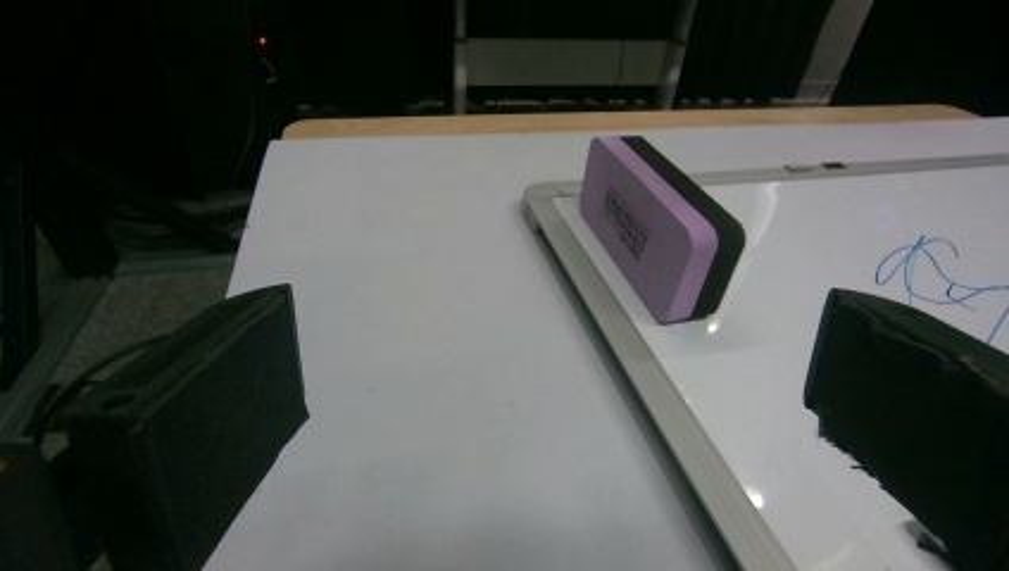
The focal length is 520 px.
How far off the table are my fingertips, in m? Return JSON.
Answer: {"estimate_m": 0.09}
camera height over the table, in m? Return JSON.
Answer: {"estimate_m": 0.17}
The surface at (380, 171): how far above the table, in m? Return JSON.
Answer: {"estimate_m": 0.00}
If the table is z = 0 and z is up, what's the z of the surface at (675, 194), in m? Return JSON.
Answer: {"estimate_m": 0.06}
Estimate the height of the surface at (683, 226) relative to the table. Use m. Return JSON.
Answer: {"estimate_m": 0.06}
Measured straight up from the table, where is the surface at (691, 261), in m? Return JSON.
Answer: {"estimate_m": 0.05}
